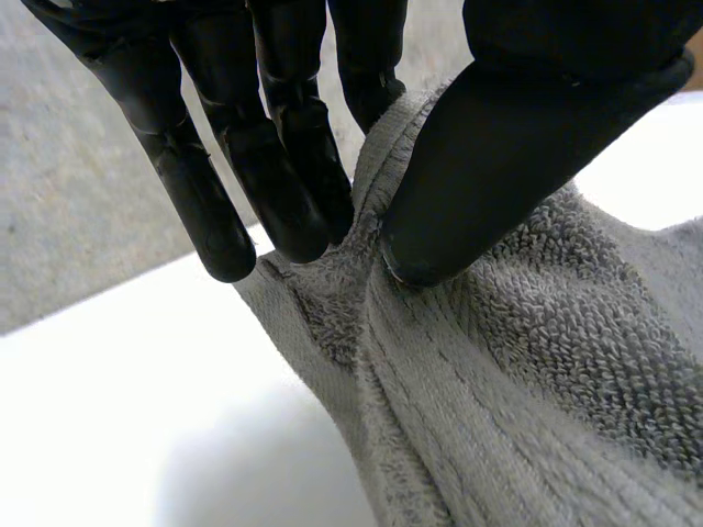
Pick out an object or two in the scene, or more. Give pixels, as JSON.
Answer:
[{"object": "towel", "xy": [528, 384]}]

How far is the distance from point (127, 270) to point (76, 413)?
0.24 metres

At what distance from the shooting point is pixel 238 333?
36.6 cm

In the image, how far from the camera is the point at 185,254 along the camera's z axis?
0.55 m

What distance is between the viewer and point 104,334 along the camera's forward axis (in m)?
0.41

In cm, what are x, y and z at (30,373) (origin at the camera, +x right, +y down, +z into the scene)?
(-28.4, 9.4, 37.6)

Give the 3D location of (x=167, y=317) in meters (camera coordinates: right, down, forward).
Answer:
(-0.178, 0.049, 0.414)

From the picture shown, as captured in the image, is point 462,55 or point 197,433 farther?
point 462,55

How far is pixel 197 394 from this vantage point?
1.011 feet

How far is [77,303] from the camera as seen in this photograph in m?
0.49

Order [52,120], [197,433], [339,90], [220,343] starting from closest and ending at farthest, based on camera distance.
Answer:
[197,433], [220,343], [52,120], [339,90]

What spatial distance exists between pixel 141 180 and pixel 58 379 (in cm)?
24.6

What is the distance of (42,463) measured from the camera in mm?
279

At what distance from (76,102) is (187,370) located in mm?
328

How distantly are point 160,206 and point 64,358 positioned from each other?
8.29 inches

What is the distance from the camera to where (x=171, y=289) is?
1.529ft

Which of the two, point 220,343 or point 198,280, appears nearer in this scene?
point 220,343

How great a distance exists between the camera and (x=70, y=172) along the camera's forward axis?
0.47m
